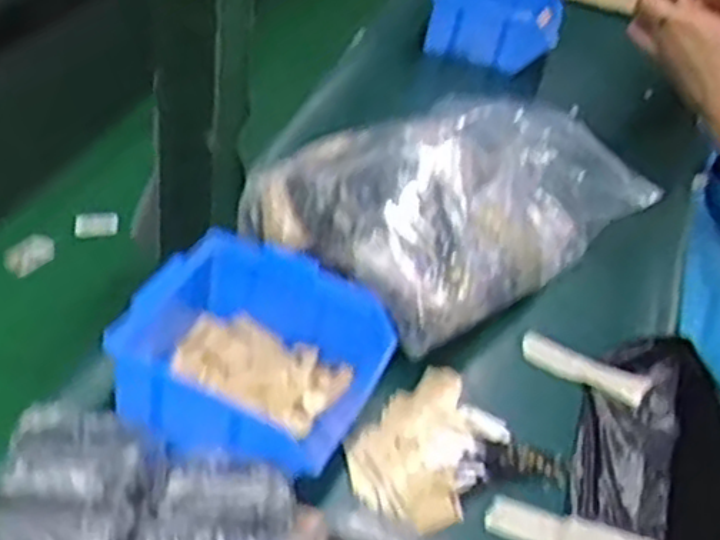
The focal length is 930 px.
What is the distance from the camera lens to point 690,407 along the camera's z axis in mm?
633

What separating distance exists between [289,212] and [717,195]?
0.464 m

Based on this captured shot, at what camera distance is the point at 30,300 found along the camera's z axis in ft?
2.136

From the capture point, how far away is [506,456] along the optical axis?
1.889 feet

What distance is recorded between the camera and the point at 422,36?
1.003 meters

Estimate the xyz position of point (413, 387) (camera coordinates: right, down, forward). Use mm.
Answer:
(35, 77, 604)

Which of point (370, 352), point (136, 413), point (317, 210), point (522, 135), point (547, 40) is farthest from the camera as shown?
point (547, 40)

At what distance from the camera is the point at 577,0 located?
1063 mm

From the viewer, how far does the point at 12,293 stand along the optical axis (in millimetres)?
649

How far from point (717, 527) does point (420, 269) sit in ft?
0.865

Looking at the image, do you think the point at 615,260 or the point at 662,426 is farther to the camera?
the point at 615,260

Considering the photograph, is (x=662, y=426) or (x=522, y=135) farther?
(x=522, y=135)

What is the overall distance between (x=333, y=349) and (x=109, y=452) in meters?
0.168

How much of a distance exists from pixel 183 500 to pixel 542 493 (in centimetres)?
22.3

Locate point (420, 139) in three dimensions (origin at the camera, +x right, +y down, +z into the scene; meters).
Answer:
(0.045, -0.096, 0.689)

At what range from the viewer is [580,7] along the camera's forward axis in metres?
1.031

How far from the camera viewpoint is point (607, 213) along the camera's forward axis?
78.4 centimetres

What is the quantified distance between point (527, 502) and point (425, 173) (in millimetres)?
239

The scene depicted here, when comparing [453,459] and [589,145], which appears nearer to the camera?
[453,459]

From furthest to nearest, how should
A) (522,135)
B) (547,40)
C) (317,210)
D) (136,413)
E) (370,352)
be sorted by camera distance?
1. (547,40)
2. (522,135)
3. (317,210)
4. (370,352)
5. (136,413)

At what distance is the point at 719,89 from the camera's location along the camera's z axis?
2.879 feet

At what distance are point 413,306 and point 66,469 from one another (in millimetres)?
241

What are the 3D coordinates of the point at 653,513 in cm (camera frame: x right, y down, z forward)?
(17.6, 14.6, 55.8)
